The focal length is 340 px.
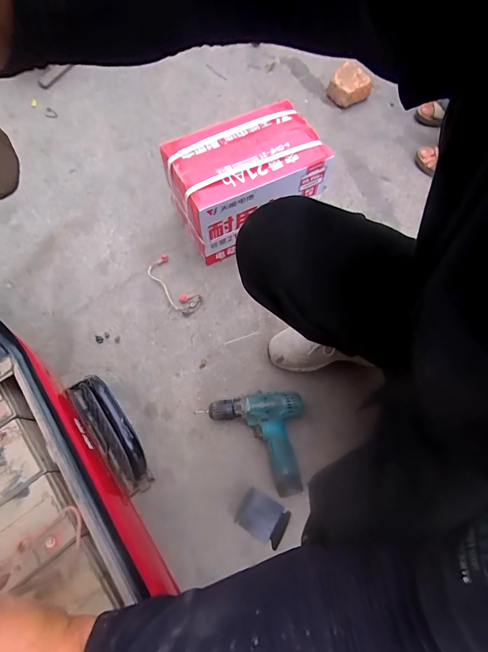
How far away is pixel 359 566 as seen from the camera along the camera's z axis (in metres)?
0.235

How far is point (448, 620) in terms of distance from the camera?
180 millimetres

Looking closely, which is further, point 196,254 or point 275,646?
point 196,254

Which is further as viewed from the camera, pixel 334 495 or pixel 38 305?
pixel 38 305

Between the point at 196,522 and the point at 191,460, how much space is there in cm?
10.7

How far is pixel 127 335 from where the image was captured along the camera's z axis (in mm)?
765

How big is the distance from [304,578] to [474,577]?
0.106m

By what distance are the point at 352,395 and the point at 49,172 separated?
0.958m

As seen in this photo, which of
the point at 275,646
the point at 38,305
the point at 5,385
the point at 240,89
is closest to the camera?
the point at 275,646

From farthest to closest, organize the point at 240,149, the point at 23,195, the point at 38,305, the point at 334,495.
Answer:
1. the point at 23,195
2. the point at 38,305
3. the point at 240,149
4. the point at 334,495

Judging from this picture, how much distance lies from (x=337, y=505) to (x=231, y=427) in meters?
0.347

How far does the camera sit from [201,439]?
667mm

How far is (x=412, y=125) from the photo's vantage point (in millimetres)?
1038

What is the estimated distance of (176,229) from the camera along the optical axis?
863mm

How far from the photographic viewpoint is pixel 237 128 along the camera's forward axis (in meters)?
0.709

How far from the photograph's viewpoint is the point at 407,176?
37.14 inches

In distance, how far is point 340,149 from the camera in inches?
38.86

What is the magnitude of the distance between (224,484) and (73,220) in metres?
0.726

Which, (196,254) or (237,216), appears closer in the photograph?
(237,216)

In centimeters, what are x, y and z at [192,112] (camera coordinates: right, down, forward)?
(-16.2, -66.7, 105.4)

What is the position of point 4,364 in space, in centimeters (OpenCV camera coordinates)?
(-28.7, 4.5, 40.3)

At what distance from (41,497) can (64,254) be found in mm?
644

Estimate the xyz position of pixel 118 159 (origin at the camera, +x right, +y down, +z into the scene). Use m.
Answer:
(-0.370, -0.494, 0.998)
